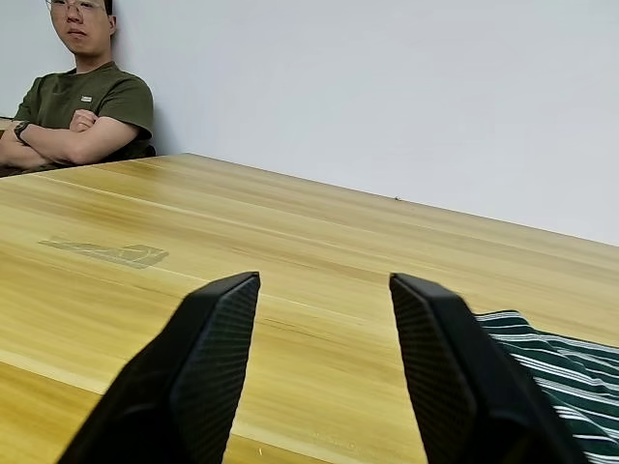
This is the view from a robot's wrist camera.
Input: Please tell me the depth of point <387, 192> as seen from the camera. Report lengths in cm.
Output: around 83.0 cm
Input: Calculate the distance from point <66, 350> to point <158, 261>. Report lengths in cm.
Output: around 14.1 cm
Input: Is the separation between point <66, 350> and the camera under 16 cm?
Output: no
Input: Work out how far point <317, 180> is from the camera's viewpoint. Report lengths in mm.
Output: around 853 mm
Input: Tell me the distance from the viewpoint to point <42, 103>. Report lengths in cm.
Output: around 86.1 cm
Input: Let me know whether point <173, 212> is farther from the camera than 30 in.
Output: no
